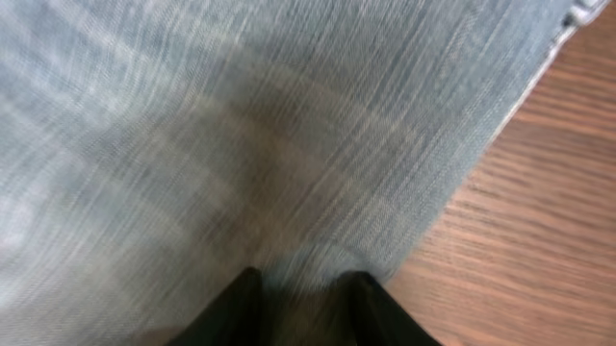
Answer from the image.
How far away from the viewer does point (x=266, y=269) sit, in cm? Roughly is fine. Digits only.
9
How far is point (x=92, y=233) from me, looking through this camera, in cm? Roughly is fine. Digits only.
10
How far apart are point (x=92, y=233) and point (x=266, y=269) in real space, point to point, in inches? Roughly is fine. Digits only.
2
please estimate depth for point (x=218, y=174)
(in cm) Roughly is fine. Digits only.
10
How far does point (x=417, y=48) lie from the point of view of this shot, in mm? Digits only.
79
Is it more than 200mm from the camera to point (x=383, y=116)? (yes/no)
No.
